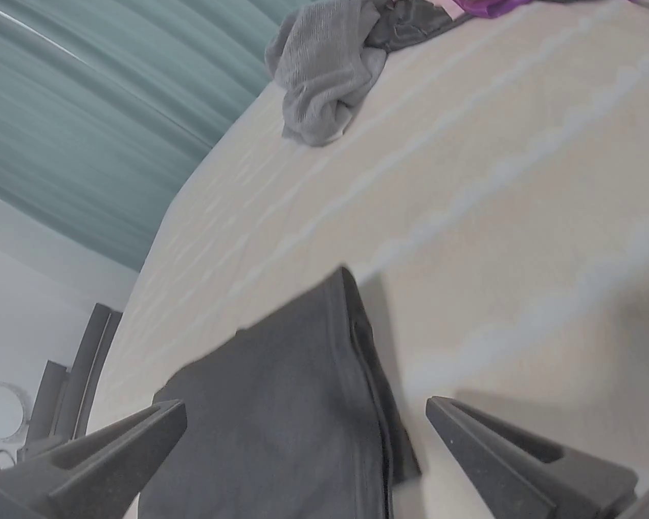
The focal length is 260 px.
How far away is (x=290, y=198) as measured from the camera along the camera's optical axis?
28.5 centimetres

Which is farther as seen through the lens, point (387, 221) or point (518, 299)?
point (387, 221)

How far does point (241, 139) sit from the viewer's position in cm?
72.0

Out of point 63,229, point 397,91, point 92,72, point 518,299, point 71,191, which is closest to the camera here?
point 518,299

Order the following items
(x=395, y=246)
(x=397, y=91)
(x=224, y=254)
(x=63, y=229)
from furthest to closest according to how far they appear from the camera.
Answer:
1. (x=63, y=229)
2. (x=224, y=254)
3. (x=397, y=91)
4. (x=395, y=246)

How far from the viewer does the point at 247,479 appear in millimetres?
126

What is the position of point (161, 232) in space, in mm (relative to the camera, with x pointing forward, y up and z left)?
(1041, 124, 713)

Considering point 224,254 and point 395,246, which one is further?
point 224,254

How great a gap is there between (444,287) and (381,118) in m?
0.189

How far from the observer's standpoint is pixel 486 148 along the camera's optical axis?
5.74 inches

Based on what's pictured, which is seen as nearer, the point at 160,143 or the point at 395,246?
the point at 395,246

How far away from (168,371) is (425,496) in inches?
13.53

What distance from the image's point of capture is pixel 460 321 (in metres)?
0.114

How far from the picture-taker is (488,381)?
0.306ft

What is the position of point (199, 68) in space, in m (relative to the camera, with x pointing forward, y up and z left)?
(1.139, 1.027, 0.636)

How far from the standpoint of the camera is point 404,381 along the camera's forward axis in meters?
0.117

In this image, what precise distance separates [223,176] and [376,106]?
47.2cm

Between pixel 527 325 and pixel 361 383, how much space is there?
0.252 feet

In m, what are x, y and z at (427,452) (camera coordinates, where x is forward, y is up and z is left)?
(0.093, -0.081, -0.046)

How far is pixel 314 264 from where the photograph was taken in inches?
8.05

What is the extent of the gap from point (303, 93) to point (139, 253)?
2.487m

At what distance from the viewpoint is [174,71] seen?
1.120m

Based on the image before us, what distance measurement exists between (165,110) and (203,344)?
1.593 meters
